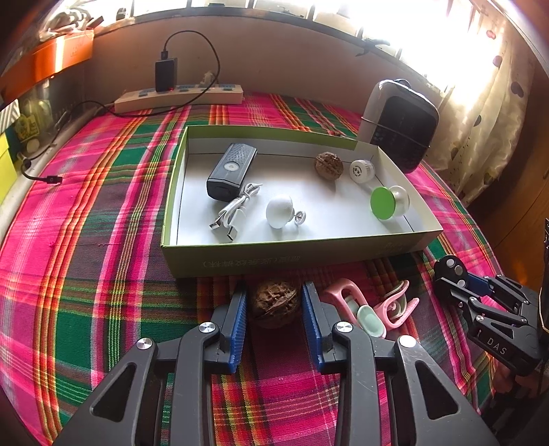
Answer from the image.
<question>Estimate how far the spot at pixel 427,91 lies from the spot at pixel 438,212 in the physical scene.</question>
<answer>53.8 cm</answer>
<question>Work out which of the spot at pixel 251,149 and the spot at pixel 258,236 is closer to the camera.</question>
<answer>the spot at pixel 258,236</answer>
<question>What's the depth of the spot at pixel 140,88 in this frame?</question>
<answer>32.7 cm</answer>
